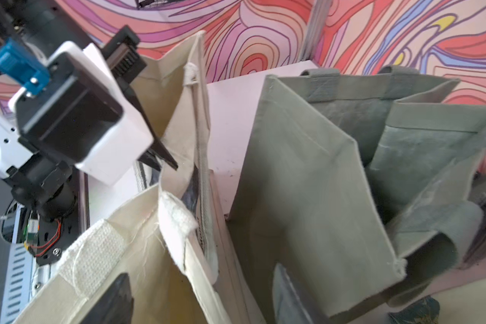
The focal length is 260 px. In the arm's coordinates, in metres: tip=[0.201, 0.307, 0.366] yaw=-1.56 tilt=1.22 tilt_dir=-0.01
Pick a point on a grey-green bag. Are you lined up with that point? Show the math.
Grey-green bag: pixel (352, 206)
Going straight down, the gripper lands: below the picture
Error right in the picture ≈ 0.124 m
Error up in the picture ≈ 0.081 m
Picture right, in the arm's axes = (cos(yaw), sin(yaw)) = (cos(-1.56), sin(-1.56)) = (0.011, -1.000)
Picture up, in the arm's axes = (-sin(yaw), cos(yaw)) = (1.000, 0.011)
Move = error right * picture right + error up * picture up = 0.124 * (0.011, -1.000) + 0.081 * (1.000, 0.011) = (0.082, -0.123) m
New position = tip + move = (0.201, 0.307) + (0.082, -0.123) = (0.283, 0.184) m
Length of the move = sqrt(0.082^2 + (-0.123)^2) = 0.148 m
Lined up (within 0.02 m)? 0.148 >= 0.02, so no
